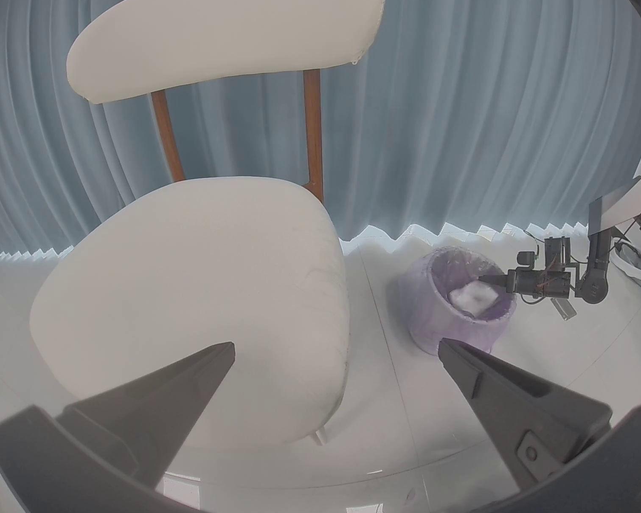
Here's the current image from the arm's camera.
<question>Would you say the surface at (370,132) lies more than 400 millimetres from where the camera is? Answer yes or no.</question>
<answer>yes</answer>
<question>Would you say the surface at (230,65) lies more than 600 millimetres from where the camera is? Answer yes or no.</question>
<answer>no</answer>
<question>Would you say the surface at (462,351) lies more than 60 millimetres from where the camera is? Answer yes or no.</question>
<answer>yes</answer>
<question>Would you say the surface at (255,161) lies more than 2000 millimetres from where the camera is? Answer yes or no.</question>
<answer>no</answer>
<question>Would you say the surface at (196,110) lies more than 200 millimetres from where the camera is? Answer yes or no.</question>
<answer>yes</answer>
<question>Would you say the surface at (176,77) lies more than 200 millimetres from where the camera is? Answer yes or no.</question>
<answer>yes</answer>
<question>Could you estimate how far the surface at (238,172) is from the camera in millimeters? A rough figure will do.</question>
<answer>Approximately 608 millimetres.</answer>
